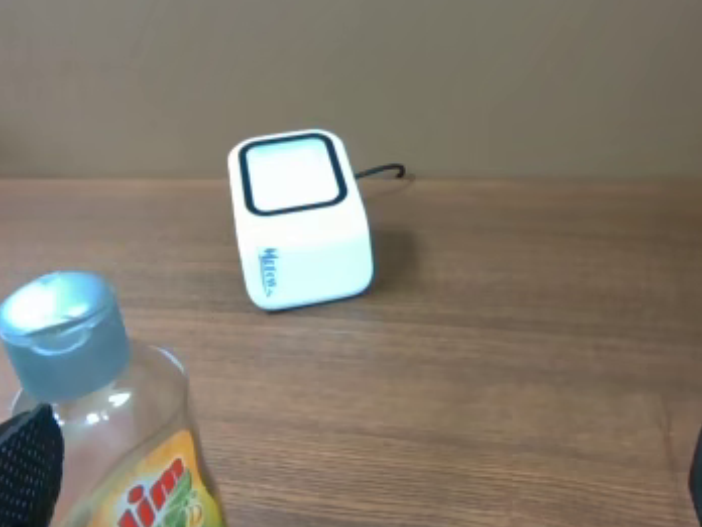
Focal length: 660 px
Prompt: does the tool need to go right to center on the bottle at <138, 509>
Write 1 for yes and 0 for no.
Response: 0

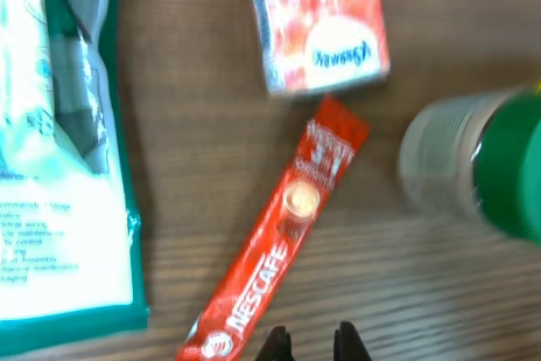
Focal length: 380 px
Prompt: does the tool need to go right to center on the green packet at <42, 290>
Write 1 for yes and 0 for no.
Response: 0

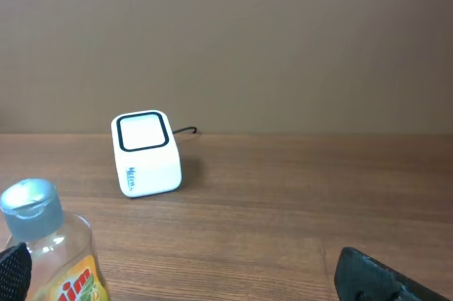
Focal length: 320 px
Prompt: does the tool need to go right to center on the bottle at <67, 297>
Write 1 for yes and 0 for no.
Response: 0

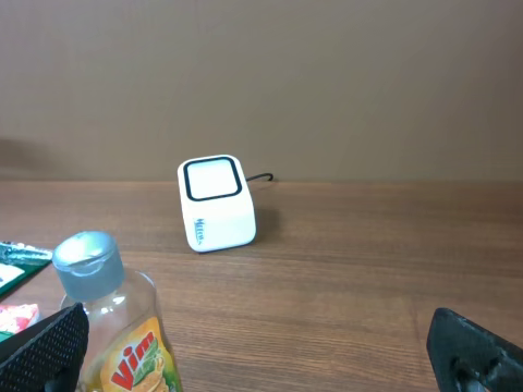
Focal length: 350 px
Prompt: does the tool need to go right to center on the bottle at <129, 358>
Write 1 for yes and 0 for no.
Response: 0

